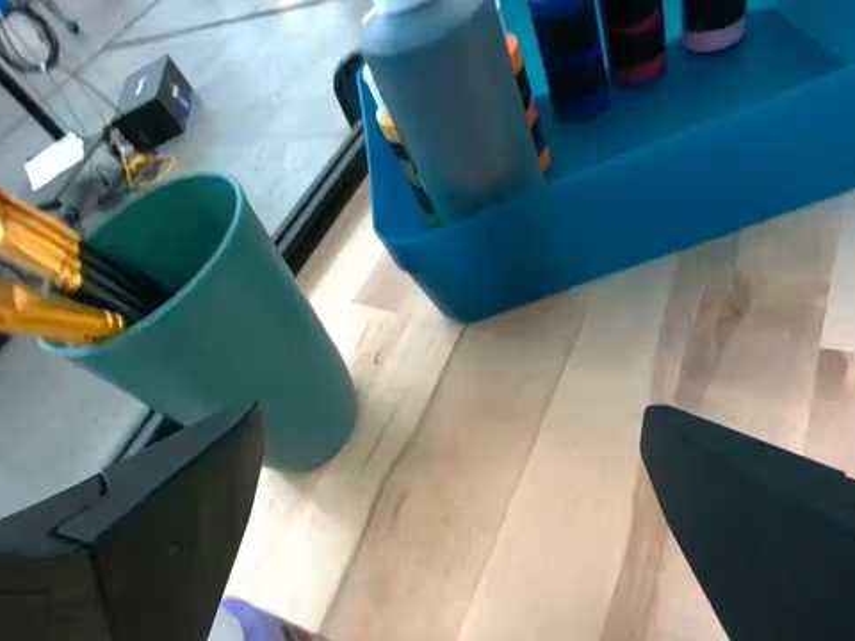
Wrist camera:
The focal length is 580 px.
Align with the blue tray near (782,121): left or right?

Right.

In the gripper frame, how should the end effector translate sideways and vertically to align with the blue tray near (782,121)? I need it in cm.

Right: 13.1 centimetres, up: 5.4 centimetres.

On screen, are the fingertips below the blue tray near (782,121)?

Yes.

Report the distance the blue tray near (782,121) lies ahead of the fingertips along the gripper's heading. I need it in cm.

~13.0 centimetres.

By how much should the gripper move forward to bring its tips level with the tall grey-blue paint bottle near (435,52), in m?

~0.111 metres.

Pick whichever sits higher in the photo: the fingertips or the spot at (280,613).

The fingertips.

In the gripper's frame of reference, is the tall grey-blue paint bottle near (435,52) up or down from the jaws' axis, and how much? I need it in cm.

Up: 7.5 centimetres.

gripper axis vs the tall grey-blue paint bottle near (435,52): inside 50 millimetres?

No.

